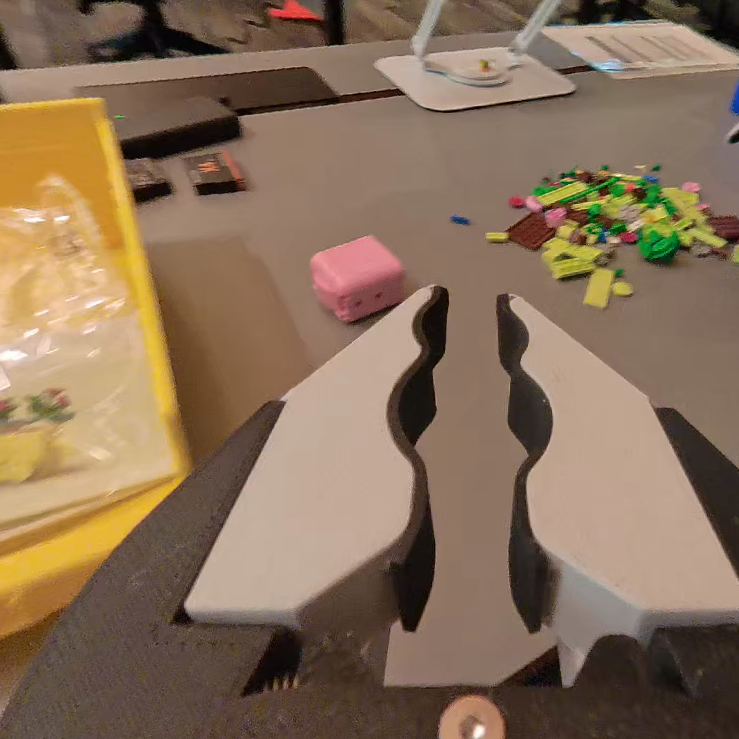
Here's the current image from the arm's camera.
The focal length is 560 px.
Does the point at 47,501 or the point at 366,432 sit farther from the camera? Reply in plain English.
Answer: The point at 47,501 is more distant.
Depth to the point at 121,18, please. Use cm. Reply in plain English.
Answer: I'd estimate 293 cm.
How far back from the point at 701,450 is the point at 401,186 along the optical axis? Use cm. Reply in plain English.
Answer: It's 44 cm farther away.
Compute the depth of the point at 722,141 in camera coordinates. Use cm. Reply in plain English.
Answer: 58 cm from the camera.
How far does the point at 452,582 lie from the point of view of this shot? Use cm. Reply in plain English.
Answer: About 27 cm from the camera.
